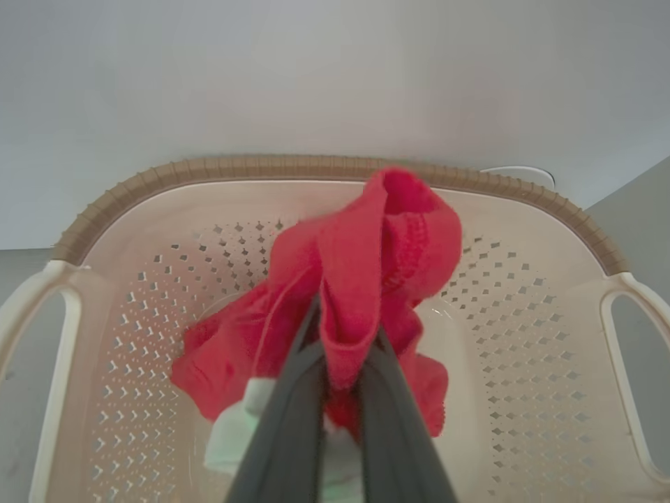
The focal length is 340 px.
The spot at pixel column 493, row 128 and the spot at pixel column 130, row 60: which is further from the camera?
The spot at pixel column 493, row 128.

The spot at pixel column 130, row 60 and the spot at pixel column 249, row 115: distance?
Around 0.054 m.

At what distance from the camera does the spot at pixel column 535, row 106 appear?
Around 0.186 m.

